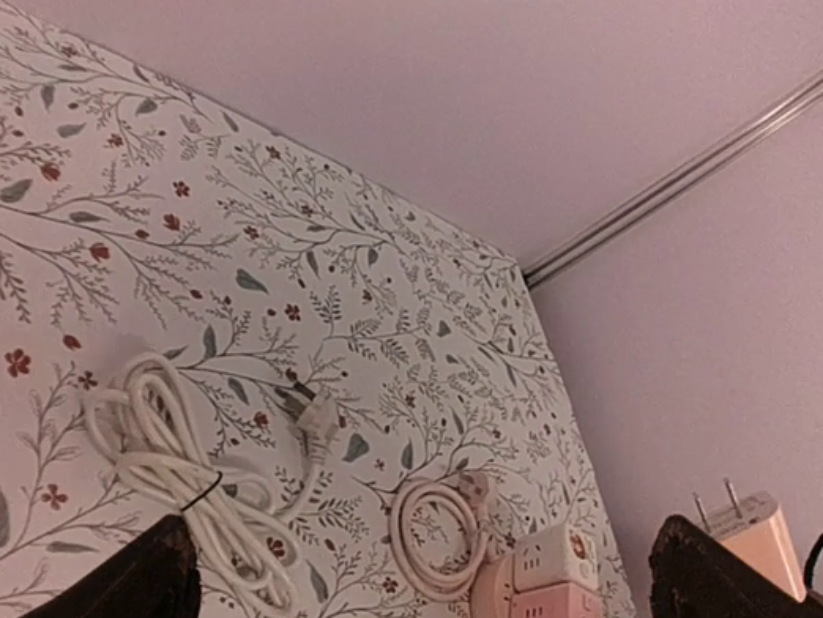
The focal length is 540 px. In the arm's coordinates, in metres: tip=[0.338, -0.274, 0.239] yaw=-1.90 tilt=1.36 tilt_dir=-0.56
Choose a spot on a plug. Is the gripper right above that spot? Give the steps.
Plug: pixel (746, 530)
Where the gripper would land: (86, 612)
Offset right in the image ≈ 0.117 m
Offset up in the image ≈ 0.017 m
Image right, in the arm's axes = (cos(yaw), sin(yaw)) = (cos(-1.90), sin(-1.90)) = (-0.323, -0.946)
Image up, in the arm's axes = (-sin(yaw), cos(yaw)) = (0.946, -0.323)
Move = offset right × image right + offset up × image up = 0.117 × (-0.323, -0.946) + 0.017 × (0.946, -0.323) = (-0.022, -0.116) m
Goal = tip + move = (0.338, -0.274) + (-0.022, -0.116) = (0.316, -0.390) m
Distance to move = √((-0.022)² + (-0.116)²) = 0.118 m
Lined up (within 0.02 m)? 0.118 ≥ 0.02, so no
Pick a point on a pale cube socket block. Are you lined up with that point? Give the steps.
Pale cube socket block: pixel (554, 604)
Where the gripper would land: (86, 612)
Offset right in the image ≈ 0.326 m
Offset up in the image ≈ 0.064 m
Image right, in the arm's axes = (cos(yaw), sin(yaw)) = (cos(-1.90), sin(-1.90)) = (-0.323, -0.946)
Image up, in the arm's axes = (-sin(yaw), cos(yaw)) = (0.946, -0.323)
Move = offset right × image right + offset up × image up = 0.326 × (-0.323, -0.946) + 0.064 × (0.946, -0.323) = (-0.045, -0.329) m
Goal = tip + move = (0.338, -0.274) + (-0.045, -0.329) = (0.293, -0.603) m
Distance to move = √((-0.045)² + (-0.329)²) = 0.332 m
Lined up (within 0.02 m)? 0.332 ≥ 0.02, so no
